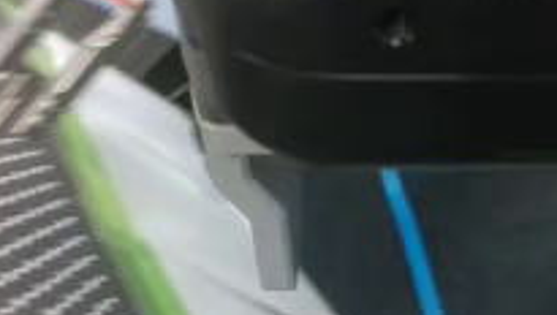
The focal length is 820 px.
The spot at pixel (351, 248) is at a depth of 0.902 m.
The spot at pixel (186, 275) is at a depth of 0.615 m.
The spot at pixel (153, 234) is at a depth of 0.639 m.
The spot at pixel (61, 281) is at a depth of 0.472 m.
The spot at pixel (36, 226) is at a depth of 0.507 m.
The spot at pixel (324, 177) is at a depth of 0.964 m.
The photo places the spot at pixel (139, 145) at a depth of 0.833 m.
